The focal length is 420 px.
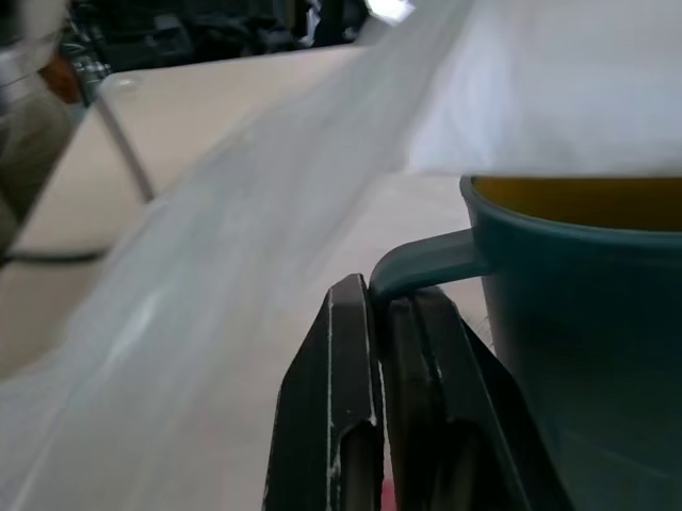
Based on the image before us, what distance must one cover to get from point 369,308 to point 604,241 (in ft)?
0.124

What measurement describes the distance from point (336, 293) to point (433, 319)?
0.019 meters

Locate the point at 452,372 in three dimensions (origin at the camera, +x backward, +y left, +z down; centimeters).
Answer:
(-6.3, -1.8, 1.7)

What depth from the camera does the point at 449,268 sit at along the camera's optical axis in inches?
3.05

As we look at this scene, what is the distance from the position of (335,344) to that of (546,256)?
0.035 metres

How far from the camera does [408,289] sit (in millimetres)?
79

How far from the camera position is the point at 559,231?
60mm

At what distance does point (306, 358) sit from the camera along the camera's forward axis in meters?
0.066

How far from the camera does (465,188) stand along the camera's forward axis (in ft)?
0.254

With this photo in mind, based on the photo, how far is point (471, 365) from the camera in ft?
0.214

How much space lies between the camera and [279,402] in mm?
61

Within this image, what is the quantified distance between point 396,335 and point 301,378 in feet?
0.059

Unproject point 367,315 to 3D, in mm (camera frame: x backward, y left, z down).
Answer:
(-73, -6, 10)

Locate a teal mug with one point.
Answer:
(581,319)

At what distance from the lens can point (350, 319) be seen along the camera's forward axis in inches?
2.86
